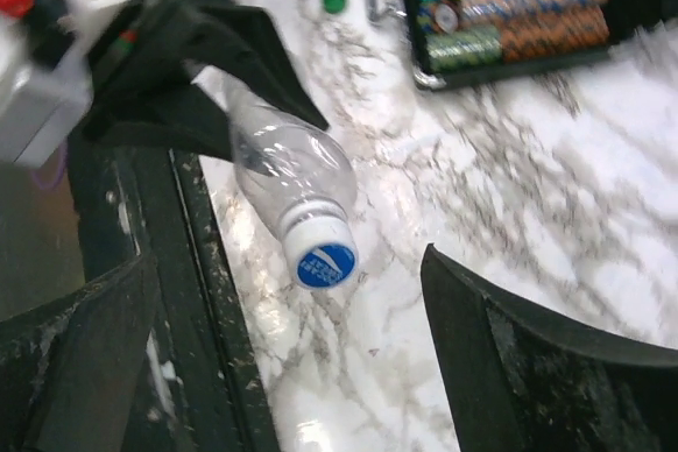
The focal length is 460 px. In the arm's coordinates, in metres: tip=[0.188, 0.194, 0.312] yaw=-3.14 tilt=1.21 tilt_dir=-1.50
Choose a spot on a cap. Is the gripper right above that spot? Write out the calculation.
Cap: at (319, 246)
Where the gripper would land: (312, 283)
Gap right in the image ~ 0.005 m
Gap up in the image ~ 0.013 m
Image right, in the arm's axes = (cos(yaw), sin(yaw)) = (cos(-3.14), sin(-3.14)) = (-1.000, -0.002)
Image up, in the arm's axes = (-sin(yaw), cos(yaw)) = (0.002, -1.000)
Move = gap right * image right + gap up * image up = 0.005 * (-1.000, -0.002) + 0.013 * (0.002, -1.000) = (-0.005, -0.013) m
Target = tip + move = (0.188, 0.194) + (-0.005, -0.013) = (0.183, 0.181) m
Length of the move = sqrt((-0.005)**2 + (-0.013)**2) = 0.014 m
Lined up (within 0.02 m)? 0.014 < 0.02, so yes
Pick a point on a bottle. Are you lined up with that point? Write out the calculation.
Bottle: at (296, 178)
Where the gripper would land: (312, 283)
Gap right in the image ~ -0.007 m
Gap up in the image ~ 0.049 m
Image right, in the arm's axes = (cos(yaw), sin(yaw)) = (cos(-3.14), sin(-3.14)) = (-1.000, -0.002)
Image up, in the arm's axes = (-sin(yaw), cos(yaw)) = (0.002, -1.000)
Move = gap right * image right + gap up * image up = -0.007 * (-1.000, -0.002) + 0.049 * (0.002, -1.000) = (0.007, -0.049) m
Target = tip + move = (0.188, 0.194) + (0.007, -0.049) = (0.195, 0.145) m
Length of the move = sqrt(0.007**2 + (-0.049)**2) = 0.049 m
Lined up (within 0.02 m)? 0.049 >= 0.02, so no
